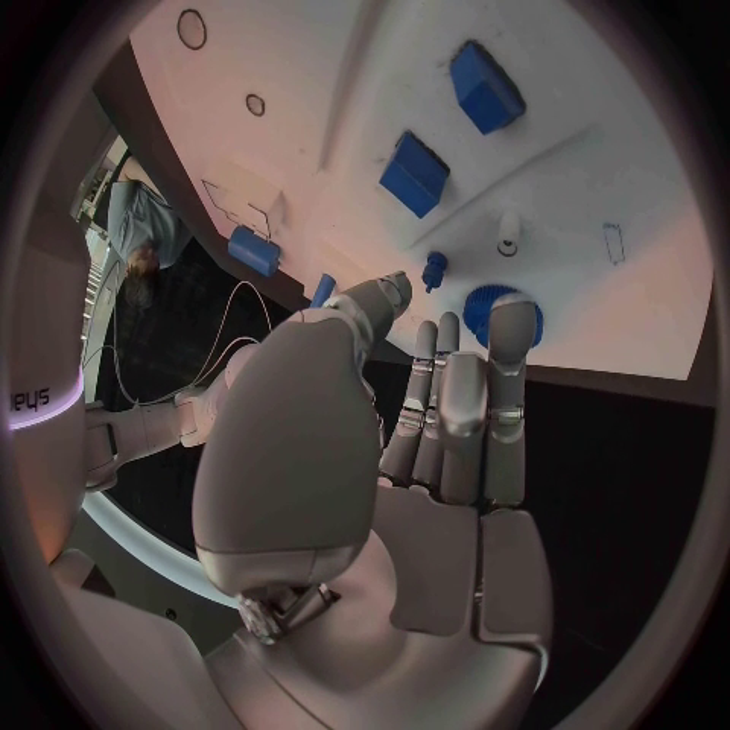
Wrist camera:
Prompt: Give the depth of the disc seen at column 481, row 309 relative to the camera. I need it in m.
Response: Somewhere near 0.125 meters.

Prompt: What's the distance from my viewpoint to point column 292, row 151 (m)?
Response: That's 0.083 meters.

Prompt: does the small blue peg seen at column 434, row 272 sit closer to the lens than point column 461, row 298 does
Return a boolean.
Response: True

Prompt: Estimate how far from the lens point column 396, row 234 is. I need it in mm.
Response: About 118 millimeters.

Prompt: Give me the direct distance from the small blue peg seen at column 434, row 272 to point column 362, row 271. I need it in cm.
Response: ~7.7 centimeters

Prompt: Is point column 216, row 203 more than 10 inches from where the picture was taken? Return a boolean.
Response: False

